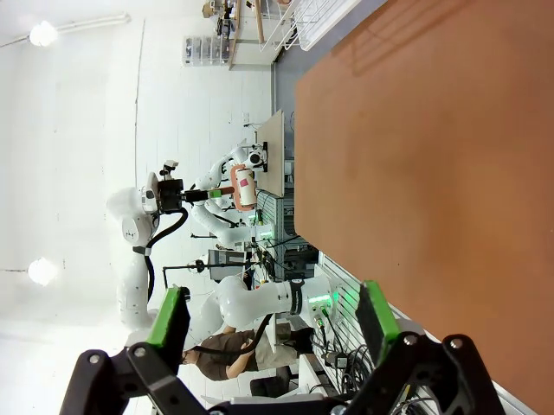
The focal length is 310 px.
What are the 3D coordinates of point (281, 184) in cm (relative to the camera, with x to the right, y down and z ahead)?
(2.8, -20.0, 214.5)

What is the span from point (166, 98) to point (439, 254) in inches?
152.58

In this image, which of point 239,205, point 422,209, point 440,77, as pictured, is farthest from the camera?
point 239,205

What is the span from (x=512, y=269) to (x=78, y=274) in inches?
172.95

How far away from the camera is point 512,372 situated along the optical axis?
263 mm

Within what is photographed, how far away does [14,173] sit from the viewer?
121.62 inches

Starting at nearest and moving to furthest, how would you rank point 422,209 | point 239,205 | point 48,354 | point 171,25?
point 422,209
point 239,205
point 48,354
point 171,25

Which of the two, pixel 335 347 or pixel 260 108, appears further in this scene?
pixel 260 108

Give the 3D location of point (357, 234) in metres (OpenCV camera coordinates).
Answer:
(0.190, 0.050, 0.725)

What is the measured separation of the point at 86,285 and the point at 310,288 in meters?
3.712

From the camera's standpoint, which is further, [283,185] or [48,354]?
[48,354]

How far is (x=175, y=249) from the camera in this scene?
12.704ft

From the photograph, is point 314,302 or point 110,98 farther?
point 110,98

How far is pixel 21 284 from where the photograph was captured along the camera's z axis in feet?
10.620

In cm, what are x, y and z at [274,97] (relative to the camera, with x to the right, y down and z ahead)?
(-3.8, -157.9, 405.4)

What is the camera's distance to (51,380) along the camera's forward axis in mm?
2500

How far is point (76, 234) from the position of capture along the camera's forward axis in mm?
3453

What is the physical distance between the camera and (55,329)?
3155mm

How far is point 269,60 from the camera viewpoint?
3.864 metres

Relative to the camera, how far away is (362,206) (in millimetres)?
709

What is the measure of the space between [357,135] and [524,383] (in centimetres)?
60.7

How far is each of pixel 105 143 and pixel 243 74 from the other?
6.554 ft

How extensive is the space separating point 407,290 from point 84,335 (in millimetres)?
4037
